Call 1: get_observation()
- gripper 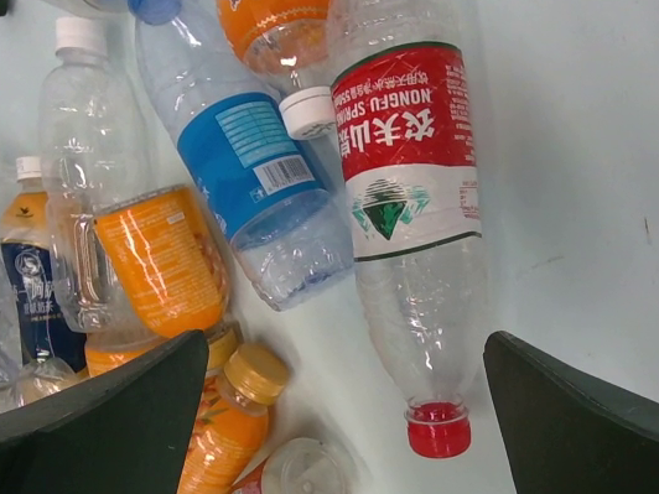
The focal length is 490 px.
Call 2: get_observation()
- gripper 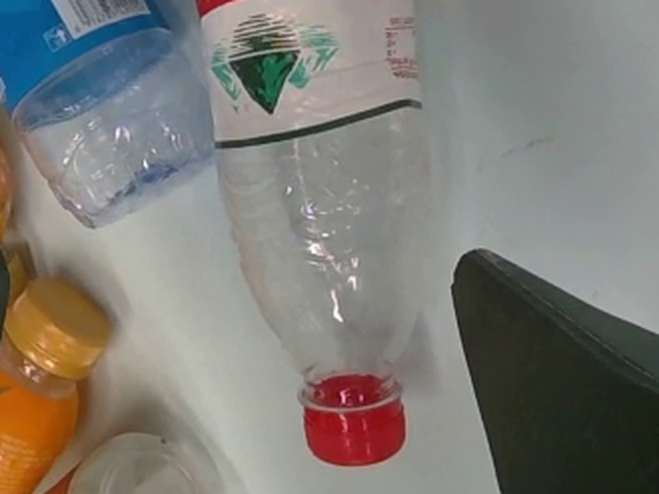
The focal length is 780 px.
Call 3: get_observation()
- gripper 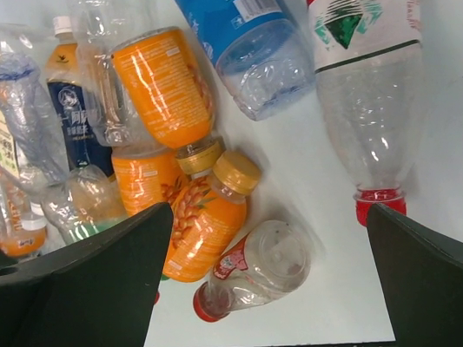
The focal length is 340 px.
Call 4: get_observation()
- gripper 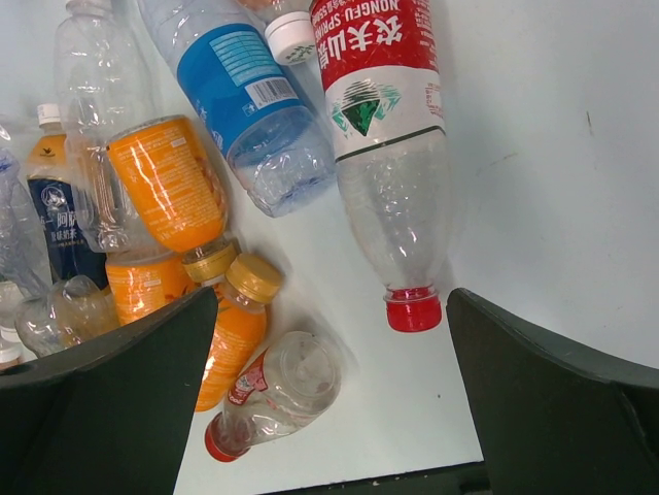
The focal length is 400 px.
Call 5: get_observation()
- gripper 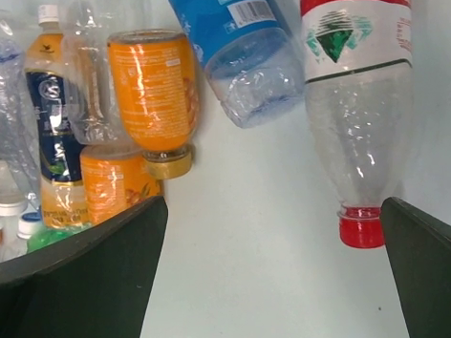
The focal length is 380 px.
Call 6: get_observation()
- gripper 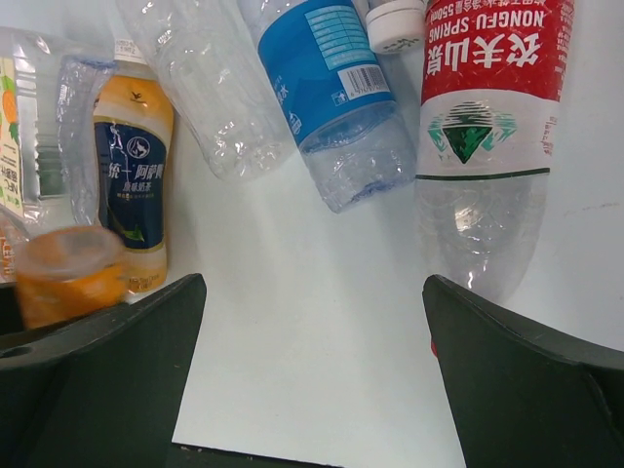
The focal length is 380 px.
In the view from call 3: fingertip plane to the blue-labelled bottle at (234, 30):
121 mm
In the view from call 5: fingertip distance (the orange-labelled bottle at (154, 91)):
163 mm
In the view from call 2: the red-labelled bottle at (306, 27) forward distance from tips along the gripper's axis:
75 mm
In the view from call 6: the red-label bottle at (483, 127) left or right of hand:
right
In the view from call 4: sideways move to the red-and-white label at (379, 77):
23 mm right
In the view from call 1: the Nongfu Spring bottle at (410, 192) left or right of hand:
right
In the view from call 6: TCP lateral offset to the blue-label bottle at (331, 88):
9 mm right
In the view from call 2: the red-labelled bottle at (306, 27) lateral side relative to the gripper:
right
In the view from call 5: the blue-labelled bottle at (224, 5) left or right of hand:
left
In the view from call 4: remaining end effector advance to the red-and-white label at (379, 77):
104 mm
